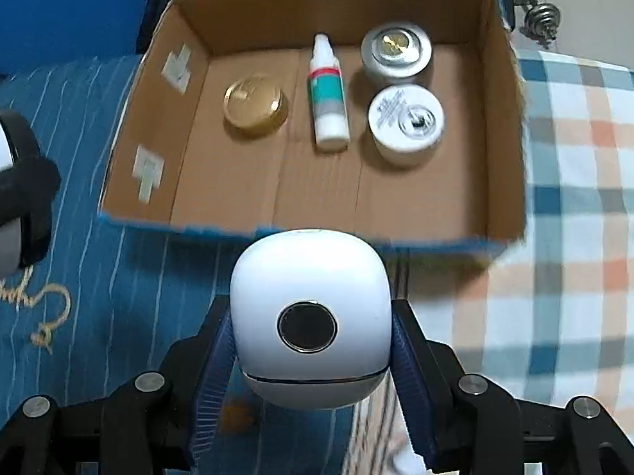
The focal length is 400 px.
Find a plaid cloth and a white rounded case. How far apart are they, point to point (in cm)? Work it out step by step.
Plaid cloth: pixel (608, 168), depth ≈ 31.4 cm
White rounded case: pixel (309, 321), depth ≈ 10.3 cm
Offset in the image plane ≈ 30.8 cm
Depth offset = 31.4 − 10.3 = 21.1 cm
Straight-line distance = √(offset in the image plane² + depth offset²) = √(30.8² + 21.1²) = 37.3 cm
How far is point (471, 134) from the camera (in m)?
0.359
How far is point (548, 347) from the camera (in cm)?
29.1
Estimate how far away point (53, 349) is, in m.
0.421
